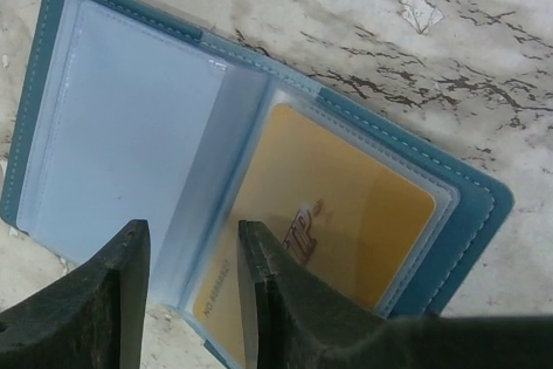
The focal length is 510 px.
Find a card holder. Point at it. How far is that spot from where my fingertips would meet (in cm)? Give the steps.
Where the fingertips would meet: pixel (194, 230), depth ≈ 14.9 cm
Card holder: pixel (171, 125), depth ≈ 16.3 cm
Ahead = object depth − fingertip depth = 16.3 − 14.9 = 1.4 cm
Right of the fingertips ≈ -0.8 cm
Down from the fingertips ≈ -3.2 cm
Total distance = √(ahead² + right² + down²) = √(1.4² + (-0.8)² + (-3.2)²) = 3.6 cm
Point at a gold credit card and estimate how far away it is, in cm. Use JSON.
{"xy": [346, 211], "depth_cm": 14.7}
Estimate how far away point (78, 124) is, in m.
0.17
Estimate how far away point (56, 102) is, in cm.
17.5
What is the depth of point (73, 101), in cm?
17.2
